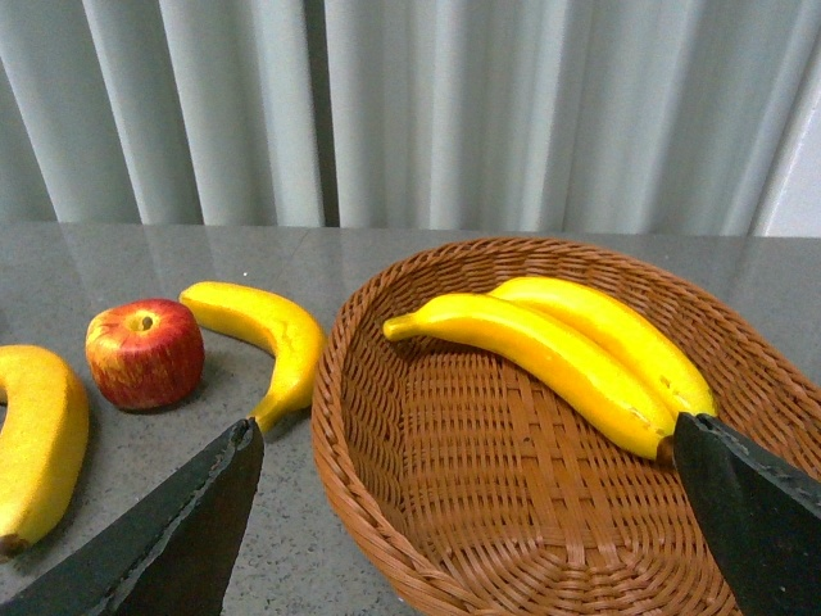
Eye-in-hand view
Q1. Relative to the gripper, where exactly is the basket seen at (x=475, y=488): left/right, above/below, ahead/behind (centimetres)?
A1. right by 2.6 centimeters, down by 14.9 centimeters and forward by 11.5 centimeters

Q2. In the gripper frame, what is the left/right and up/down move toward the banana seen at (x=44, y=436) (centimetres)?
A2. left by 20.7 centimeters and down by 12.5 centimeters

Q3. How far must the end effector move forward until its tips are level with the banana seen at (x=44, y=436) (centimetres)?
A3. 12.7 centimeters

